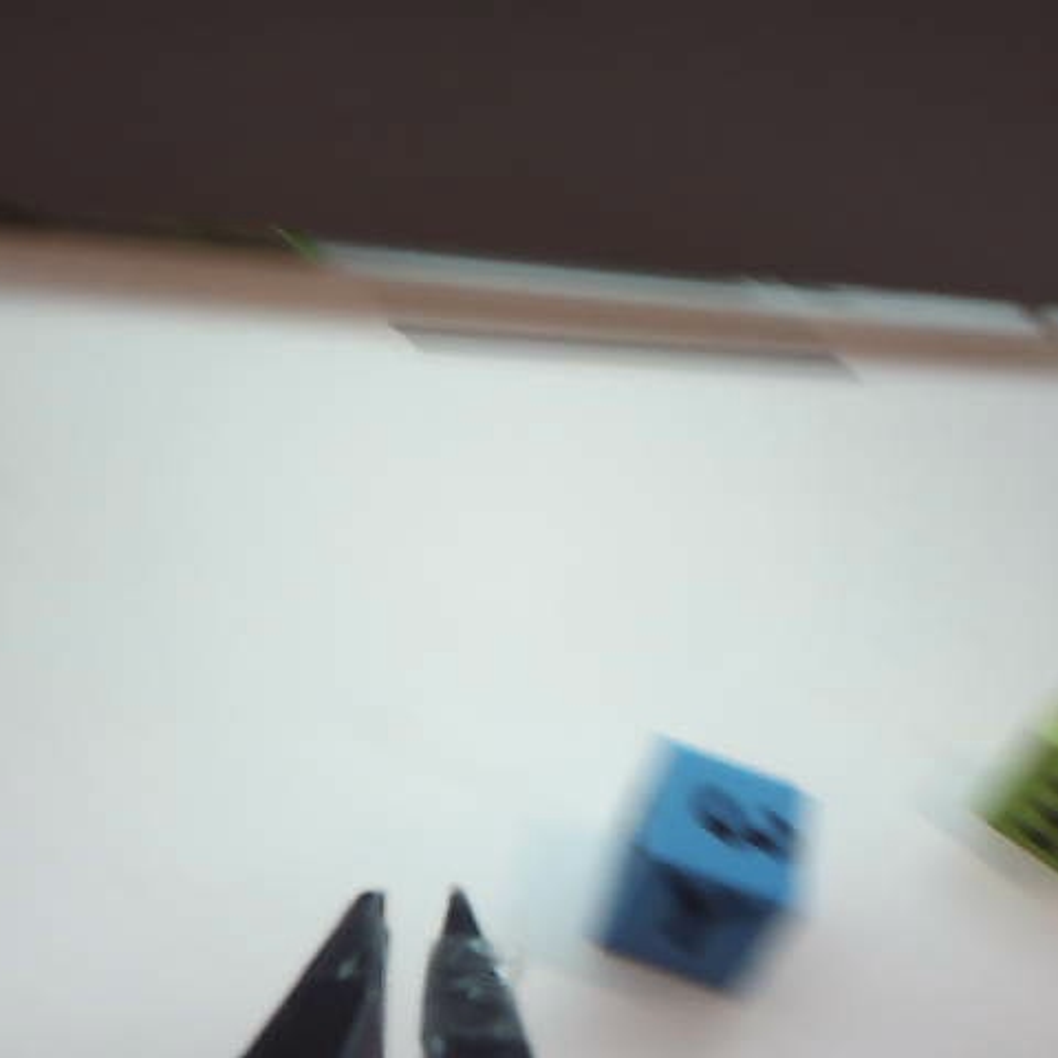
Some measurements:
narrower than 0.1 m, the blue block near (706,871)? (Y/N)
Y
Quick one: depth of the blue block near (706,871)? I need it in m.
0.306
